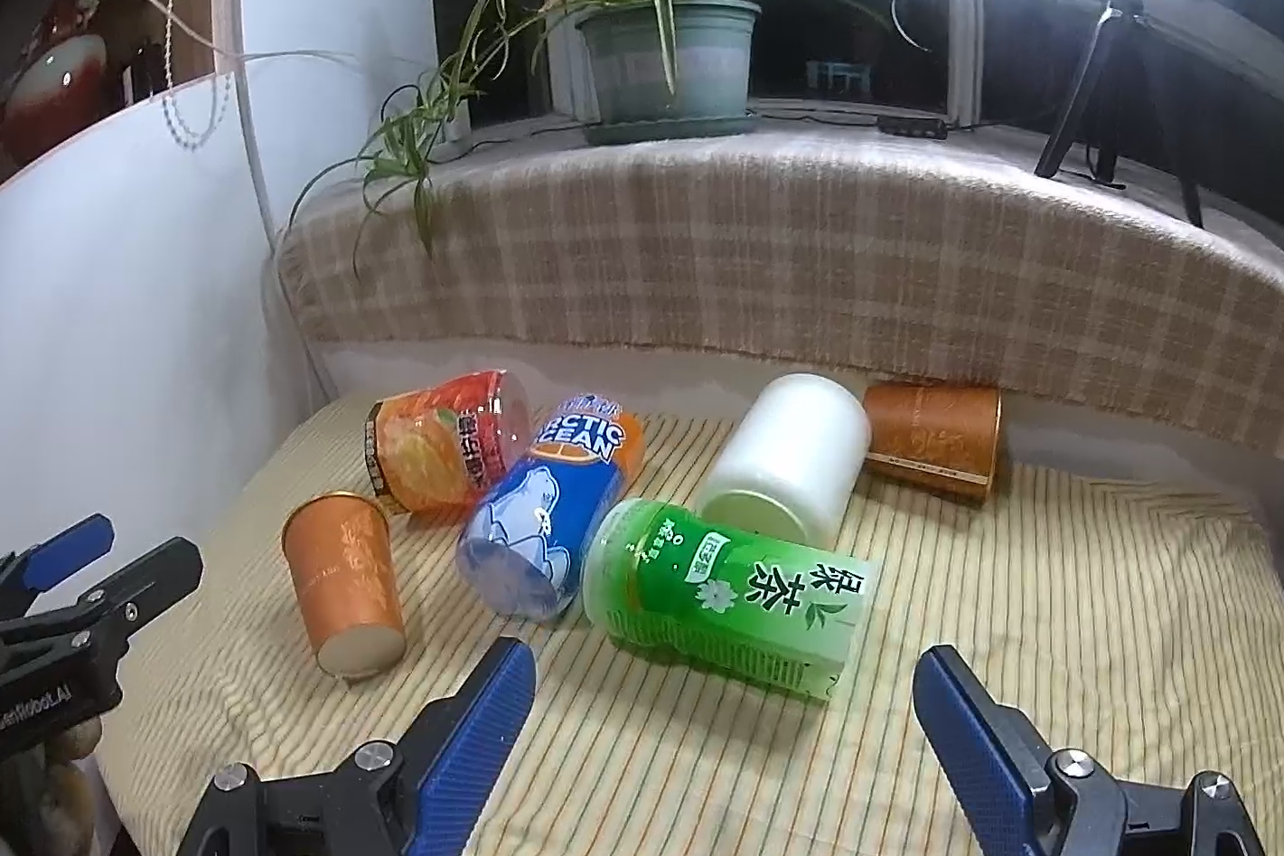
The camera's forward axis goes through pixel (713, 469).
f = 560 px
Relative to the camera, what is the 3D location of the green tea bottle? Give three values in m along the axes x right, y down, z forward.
(-0.019, 0.037, 0.219)
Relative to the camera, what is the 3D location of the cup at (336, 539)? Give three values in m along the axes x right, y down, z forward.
(-0.200, 0.025, 0.239)
